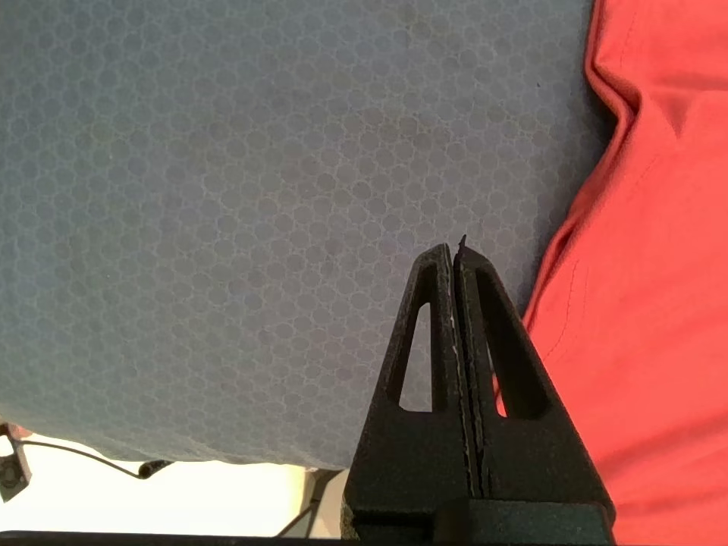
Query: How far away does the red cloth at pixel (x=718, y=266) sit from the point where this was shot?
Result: Depth: 8.7 inches.
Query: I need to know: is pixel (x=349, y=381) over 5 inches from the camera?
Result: Yes
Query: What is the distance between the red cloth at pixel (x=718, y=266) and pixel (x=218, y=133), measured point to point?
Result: Roughly 9.1 inches.
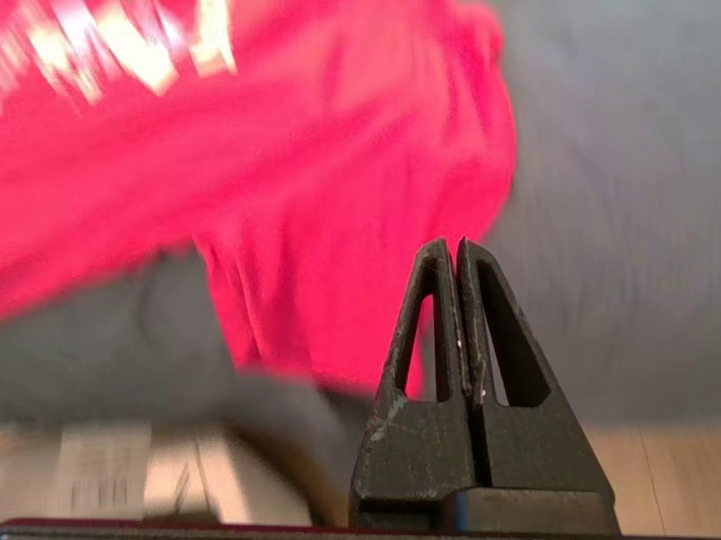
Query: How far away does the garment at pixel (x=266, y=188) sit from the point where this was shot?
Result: Depth: 9.4 inches.
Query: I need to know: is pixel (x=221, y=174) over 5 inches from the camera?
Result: Yes
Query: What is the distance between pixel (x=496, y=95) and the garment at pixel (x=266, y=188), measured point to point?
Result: Roughly 4.6 inches.
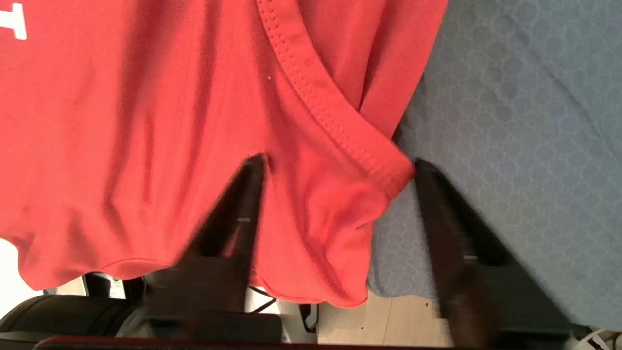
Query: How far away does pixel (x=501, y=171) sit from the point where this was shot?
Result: Depth: 5.4 inches.
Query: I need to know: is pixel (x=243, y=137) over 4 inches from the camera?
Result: Yes
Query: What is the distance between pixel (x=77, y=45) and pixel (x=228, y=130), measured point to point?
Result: Roughly 2.7 inches.
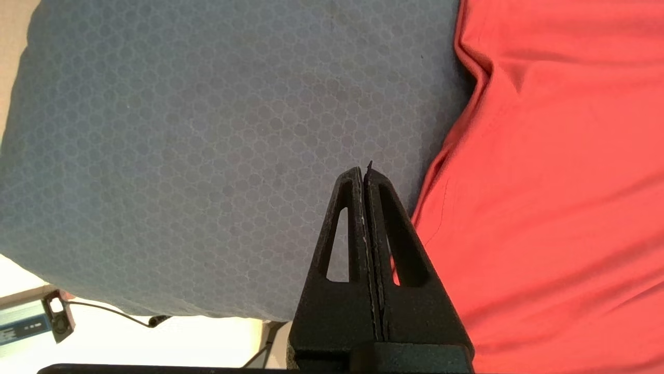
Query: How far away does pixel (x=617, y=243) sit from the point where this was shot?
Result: Depth: 10.1 inches.
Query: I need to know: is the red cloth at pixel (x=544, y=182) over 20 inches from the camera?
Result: No
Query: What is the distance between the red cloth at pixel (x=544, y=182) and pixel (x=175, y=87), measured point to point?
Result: Roughly 9.5 inches.
